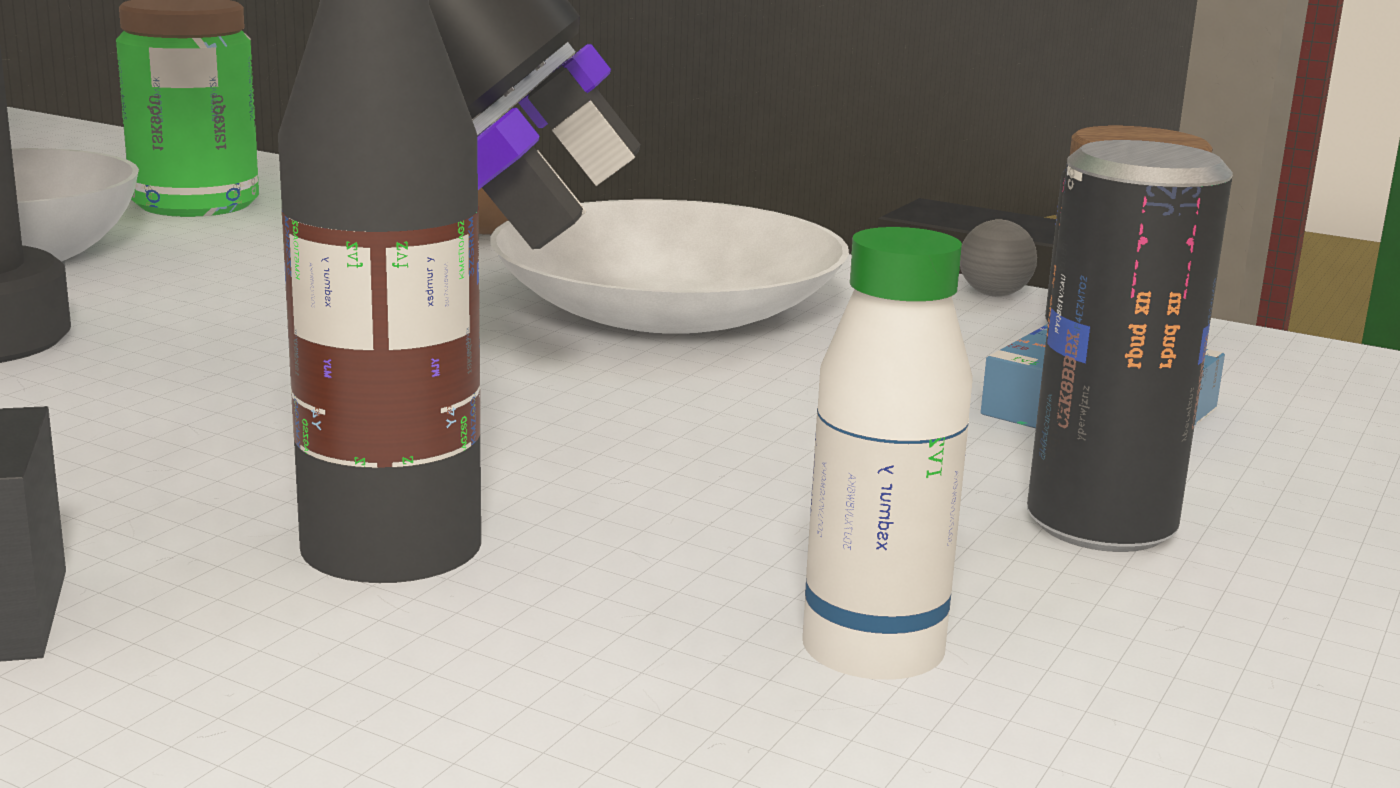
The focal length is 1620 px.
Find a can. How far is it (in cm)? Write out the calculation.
Pixel: (1126, 341)
Opposite edges: (1104, 550), (1152, 142)
Span in the image = √((1152 - 1104)² + (550 - 142)²) = 411 px
True span ≈ 13.8 cm
Depth = focal length · true span / span in the image = 1620 · 13.8 / 411 = 54.4 cm
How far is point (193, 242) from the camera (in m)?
0.889
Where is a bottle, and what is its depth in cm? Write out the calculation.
Pixel: (889, 461)
Opposite edges: (868, 678), (909, 228)
Span in the image = √((909 - 868)² + (678 - 228)²) = 452 px
True span ≈ 13.0 cm
Depth = focal length · true span / span in the image = 1620 · 13.0 / 452 = 46.6 cm
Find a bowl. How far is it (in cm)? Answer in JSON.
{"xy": [675, 262], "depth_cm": 85.7}
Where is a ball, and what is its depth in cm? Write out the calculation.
Pixel: (998, 258)
Opposite edges: (998, 220), (998, 296)
Span in the image = 296 - 220 = 76 px
True span ≈ 3.9 cm
Depth = focal length · true span / span in the image = 1620 · 3.9 / 76 = 83.1 cm
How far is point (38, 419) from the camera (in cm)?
48.5
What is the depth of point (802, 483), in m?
0.605
